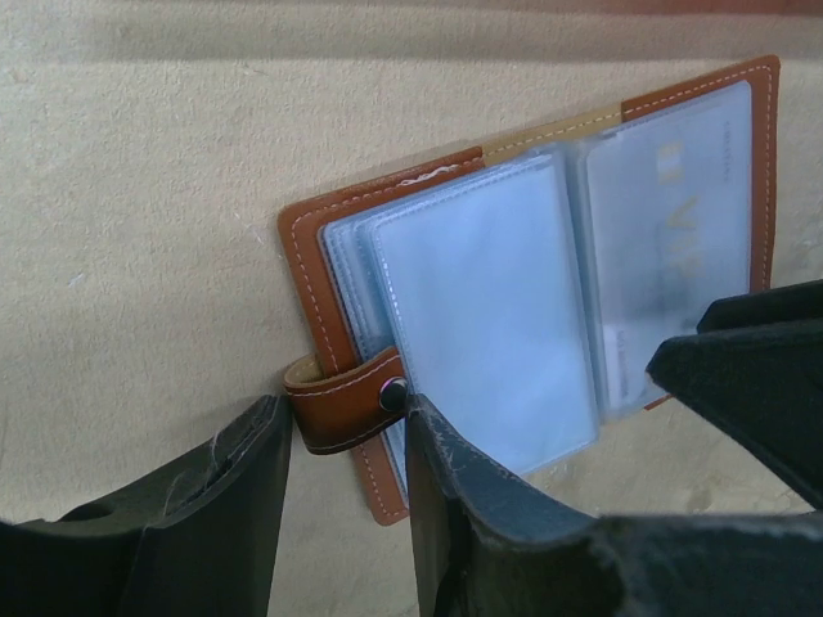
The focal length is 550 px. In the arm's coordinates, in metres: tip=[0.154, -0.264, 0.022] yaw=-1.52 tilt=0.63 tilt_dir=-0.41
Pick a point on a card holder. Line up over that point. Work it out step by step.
Card holder: pixel (428, 279)
Where the gripper would land: (346, 407)
Offset right in the image ~ 0.023 m
Offset up in the image ~ 0.033 m
Image right, in the arm's axes = (cos(yaw), sin(yaw)) = (cos(-1.52), sin(-1.52)) = (0.051, -0.999)
Image up, in the arm's axes = (-sin(yaw), cos(yaw)) = (0.999, 0.051)
Move = offset right * image right + offset up * image up = 0.023 * (0.051, -0.999) + 0.033 * (0.999, 0.051) = (0.034, -0.021) m
Goal = tip + move = (0.154, -0.264) + (0.034, -0.021) = (0.188, -0.285) m
Distance to move = sqrt(0.034**2 + (-0.021)**2) = 0.040 m
Lined up before the move (within 0.02 m)? 0.040 >= 0.02, so no
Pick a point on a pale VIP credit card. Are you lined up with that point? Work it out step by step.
Pale VIP credit card: pixel (664, 167)
Where the gripper would land: (346, 407)
Offset right in the image ~ 0.095 m
Offset up in the image ~ 0.062 m
Image right, in the arm's axes = (cos(yaw), sin(yaw)) = (cos(-1.52), sin(-1.52)) = (0.051, -0.999)
Image up, in the arm's axes = (-sin(yaw), cos(yaw)) = (0.999, 0.051)
Move = offset right * image right + offset up * image up = 0.095 * (0.051, -0.999) + 0.062 * (0.999, 0.051) = (0.067, -0.092) m
Goal = tip + move = (0.154, -0.264) + (0.067, -0.092) = (0.221, -0.356) m
Distance to move = sqrt(0.067**2 + (-0.092)**2) = 0.114 m
Lined up (within 0.02 m)? 0.114 >= 0.02, so no
